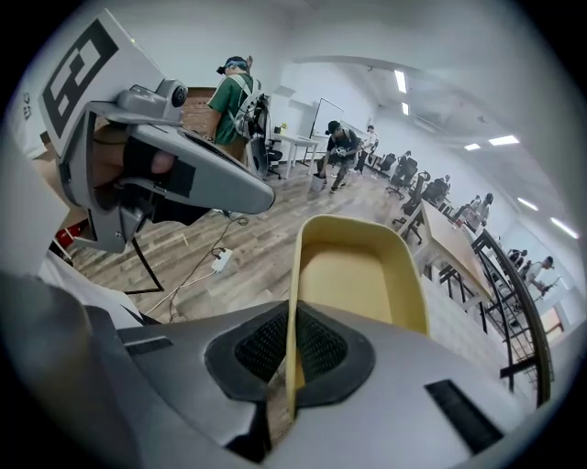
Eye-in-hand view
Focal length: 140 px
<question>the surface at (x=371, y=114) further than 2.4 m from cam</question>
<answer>yes</answer>
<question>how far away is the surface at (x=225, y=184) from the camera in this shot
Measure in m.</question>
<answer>Maybe 0.074 m.</answer>
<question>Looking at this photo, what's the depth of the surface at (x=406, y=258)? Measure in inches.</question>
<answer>The surface at (x=406, y=258) sits about 4.9 in away.</answer>
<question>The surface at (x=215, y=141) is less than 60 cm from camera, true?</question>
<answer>no</answer>
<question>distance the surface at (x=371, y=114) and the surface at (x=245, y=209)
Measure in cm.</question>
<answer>About 740.1 cm apart.</answer>
